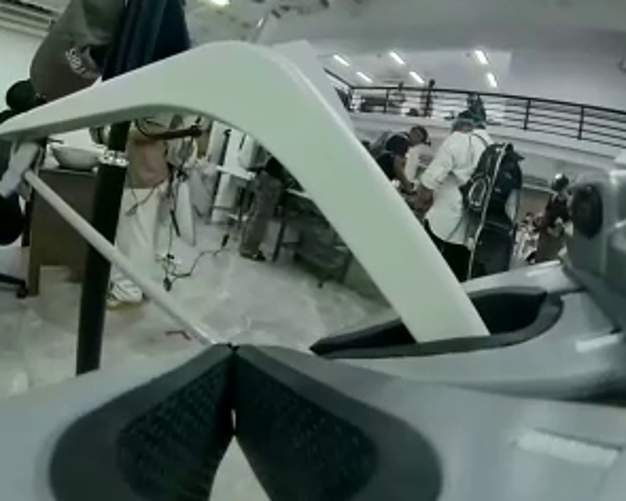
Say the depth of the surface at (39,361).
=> 3.5 ft
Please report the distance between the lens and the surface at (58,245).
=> 4.7 ft
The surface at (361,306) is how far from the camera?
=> 9.8 ft
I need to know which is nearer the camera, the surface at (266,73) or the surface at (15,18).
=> the surface at (266,73)
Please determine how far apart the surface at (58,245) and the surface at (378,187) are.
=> 6.3 ft
